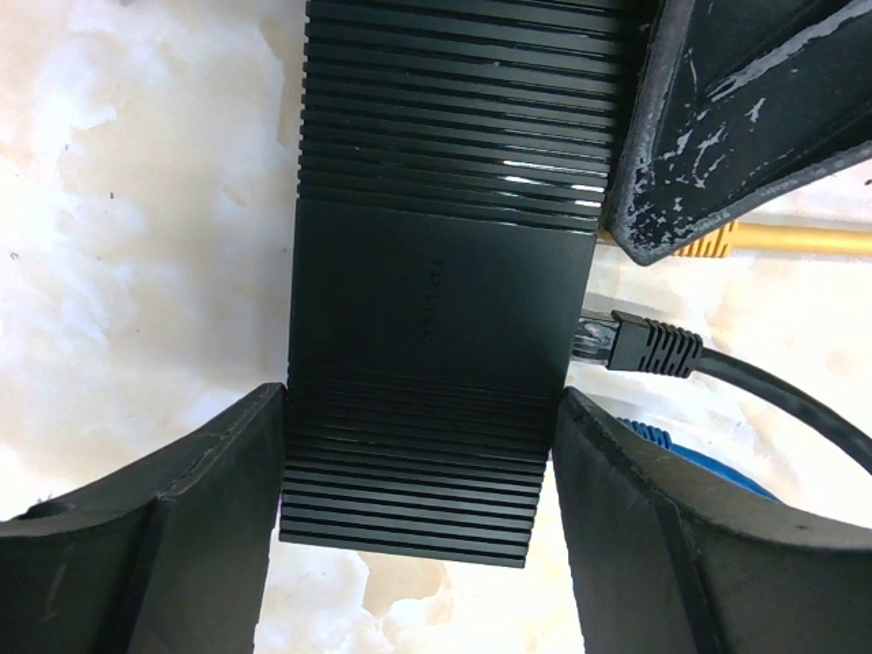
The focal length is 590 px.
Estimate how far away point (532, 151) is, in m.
0.120
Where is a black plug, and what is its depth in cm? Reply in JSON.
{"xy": [636, 342], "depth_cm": 14.7}
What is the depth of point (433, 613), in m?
0.195
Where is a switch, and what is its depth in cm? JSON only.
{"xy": [443, 300], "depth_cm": 13.0}
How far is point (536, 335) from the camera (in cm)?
13.3
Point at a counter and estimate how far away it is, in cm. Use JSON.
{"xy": [34, 205], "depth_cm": 15.1}
